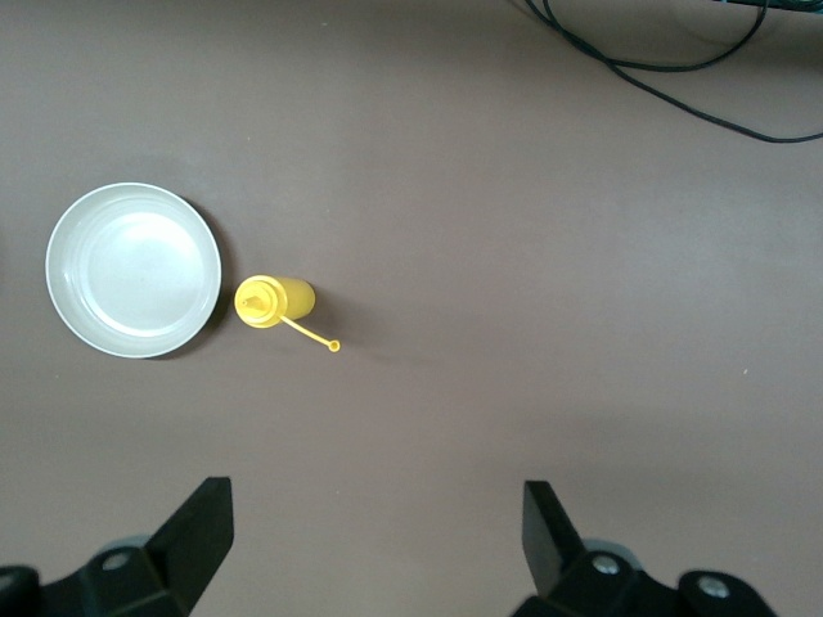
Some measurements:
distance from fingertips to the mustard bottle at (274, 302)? It measures 30.5 centimeters.
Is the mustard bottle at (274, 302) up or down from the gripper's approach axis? Move the gripper up.
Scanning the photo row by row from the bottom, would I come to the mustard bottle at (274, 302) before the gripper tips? No.
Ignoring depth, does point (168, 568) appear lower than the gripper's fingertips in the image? Yes.
